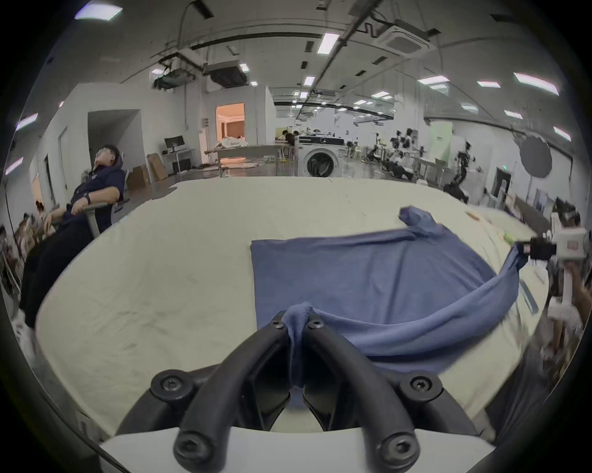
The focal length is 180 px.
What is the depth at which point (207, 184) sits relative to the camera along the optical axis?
86.5 cm

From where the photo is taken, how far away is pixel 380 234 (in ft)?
1.393

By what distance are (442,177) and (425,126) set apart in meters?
3.195

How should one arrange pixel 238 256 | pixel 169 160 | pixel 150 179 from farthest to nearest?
pixel 169 160
pixel 150 179
pixel 238 256

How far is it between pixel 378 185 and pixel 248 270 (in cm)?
91.7

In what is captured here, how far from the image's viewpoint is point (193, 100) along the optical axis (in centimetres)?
430.8

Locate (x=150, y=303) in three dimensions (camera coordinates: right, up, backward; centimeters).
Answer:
(-24.9, -11.4, -21.5)

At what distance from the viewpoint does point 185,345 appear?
173mm

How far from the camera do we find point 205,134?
542.9 centimetres

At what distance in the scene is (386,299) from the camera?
0.256 metres

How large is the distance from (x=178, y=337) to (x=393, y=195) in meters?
0.938

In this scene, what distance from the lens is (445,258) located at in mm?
345

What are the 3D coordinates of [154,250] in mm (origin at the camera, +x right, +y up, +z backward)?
(-351, -34, -340)

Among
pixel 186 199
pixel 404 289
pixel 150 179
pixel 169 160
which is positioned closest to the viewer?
pixel 404 289

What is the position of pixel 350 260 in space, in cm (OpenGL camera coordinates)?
(11.0, -4.9, -34.2)

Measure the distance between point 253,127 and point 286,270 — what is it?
7111 millimetres

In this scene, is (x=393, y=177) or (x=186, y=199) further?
(x=393, y=177)

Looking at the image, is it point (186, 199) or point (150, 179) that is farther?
point (150, 179)

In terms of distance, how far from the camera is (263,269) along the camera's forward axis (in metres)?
0.315

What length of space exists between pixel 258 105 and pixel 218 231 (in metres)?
7.114

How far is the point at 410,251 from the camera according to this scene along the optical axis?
0.374m

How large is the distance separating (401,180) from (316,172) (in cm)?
350.6

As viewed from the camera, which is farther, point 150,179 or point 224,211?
point 150,179
